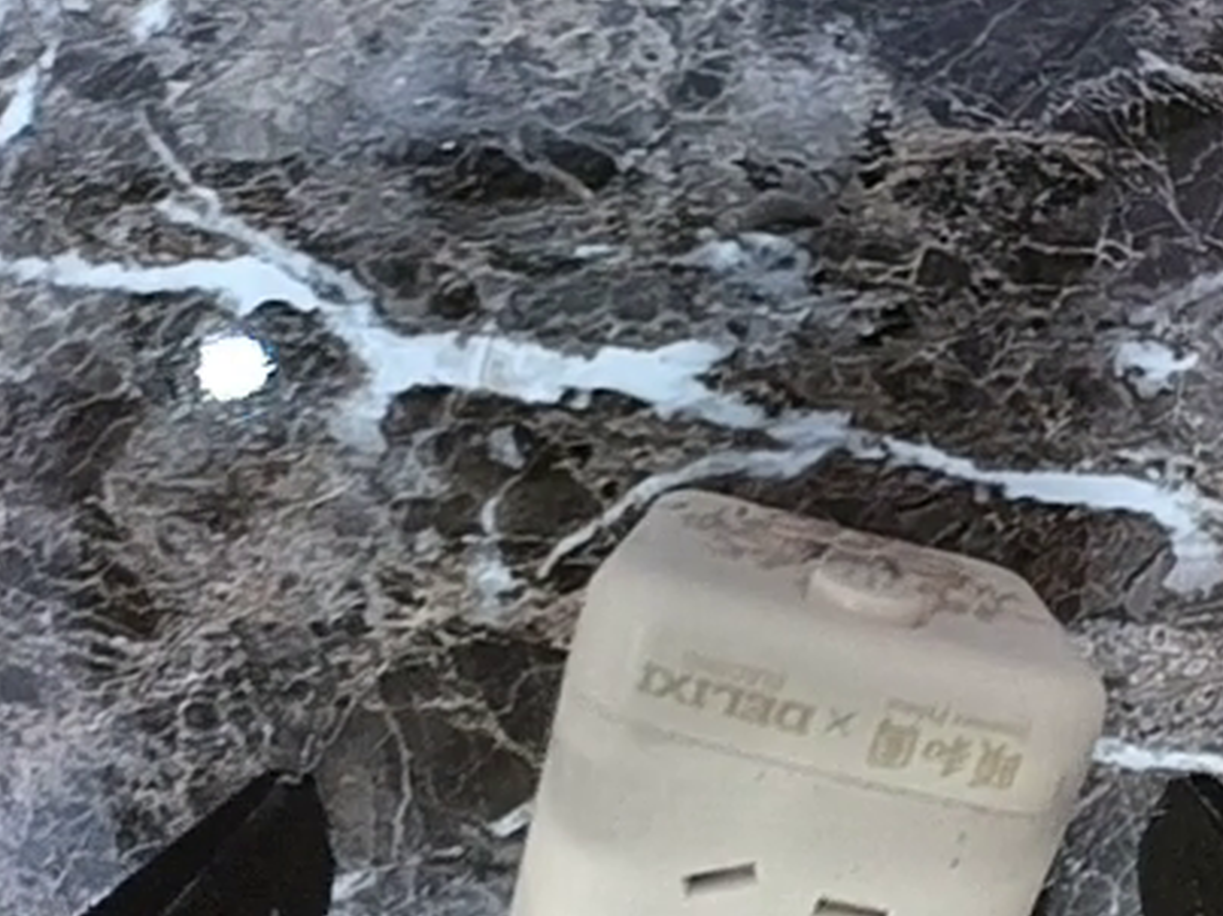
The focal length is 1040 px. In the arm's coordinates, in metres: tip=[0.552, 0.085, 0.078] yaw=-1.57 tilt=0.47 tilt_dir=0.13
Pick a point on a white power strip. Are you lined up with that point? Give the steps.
White power strip: at (830, 732)
Where the gripper would land: (742, 830)
Gap right in the image: about 0.009 m
Gap up in the image: about 0.011 m
Image right, in the arm's axes = (cos(yaw), sin(yaw)) = (cos(-1.57), sin(-1.57)) = (0.001, -1.000)
Image up, in the arm's axes = (-sin(yaw), cos(yaw)) = (1.000, 0.001)
Move = gap right * image right + gap up * image up = 0.009 * (0.001, -1.000) + 0.011 * (1.000, 0.001) = (0.011, -0.009) m
Target = tip + move = (0.552, 0.085) + (0.011, -0.009) = (0.563, 0.076) m
Length of the move = sqrt(0.011^2 + (-0.009)^2) = 0.014 m
Lined up (within 0.02 m)? 0.014 < 0.02, so yes
